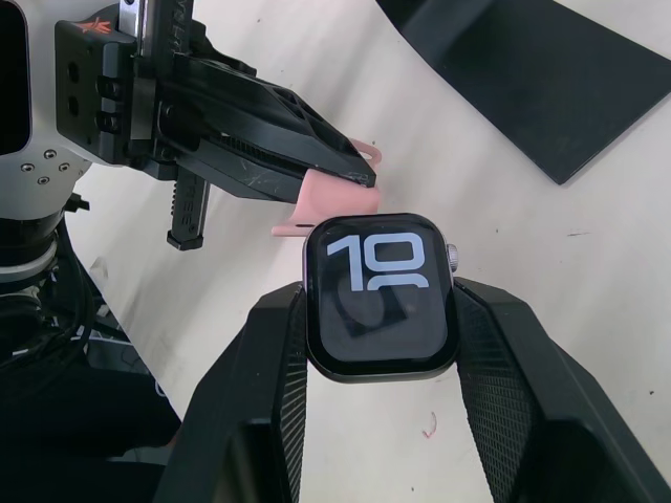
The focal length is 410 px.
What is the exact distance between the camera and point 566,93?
0.178m

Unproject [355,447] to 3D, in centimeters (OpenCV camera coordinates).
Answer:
(0.9, 9.5, 20.2)

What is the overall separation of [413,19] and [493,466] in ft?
0.781

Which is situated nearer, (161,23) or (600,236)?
(161,23)

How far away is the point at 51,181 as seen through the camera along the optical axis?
0.199 metres

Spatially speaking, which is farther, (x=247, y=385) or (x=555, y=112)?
(x=555, y=112)

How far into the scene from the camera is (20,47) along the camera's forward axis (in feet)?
0.413

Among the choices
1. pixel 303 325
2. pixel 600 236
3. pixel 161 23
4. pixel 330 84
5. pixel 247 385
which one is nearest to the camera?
pixel 247 385

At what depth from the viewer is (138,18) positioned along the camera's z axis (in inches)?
4.75

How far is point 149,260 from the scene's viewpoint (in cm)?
35.1

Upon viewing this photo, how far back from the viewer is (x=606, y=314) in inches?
6.09

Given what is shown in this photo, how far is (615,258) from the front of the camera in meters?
0.157

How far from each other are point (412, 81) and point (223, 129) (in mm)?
152

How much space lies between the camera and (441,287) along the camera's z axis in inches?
3.65

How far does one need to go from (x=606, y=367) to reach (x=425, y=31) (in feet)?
0.624

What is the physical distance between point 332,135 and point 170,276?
258 millimetres

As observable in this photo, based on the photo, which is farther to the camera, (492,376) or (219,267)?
(219,267)

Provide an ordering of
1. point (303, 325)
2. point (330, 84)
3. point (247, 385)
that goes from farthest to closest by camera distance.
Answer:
point (330, 84), point (303, 325), point (247, 385)

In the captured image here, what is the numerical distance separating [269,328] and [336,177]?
0.174 feet

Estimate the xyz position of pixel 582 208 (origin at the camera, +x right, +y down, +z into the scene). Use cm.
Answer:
(10.0, -1.8, 16.8)

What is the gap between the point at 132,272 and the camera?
363mm

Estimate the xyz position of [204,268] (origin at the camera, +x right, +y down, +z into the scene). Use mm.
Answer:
(-98, 12, 304)

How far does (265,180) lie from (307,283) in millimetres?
33
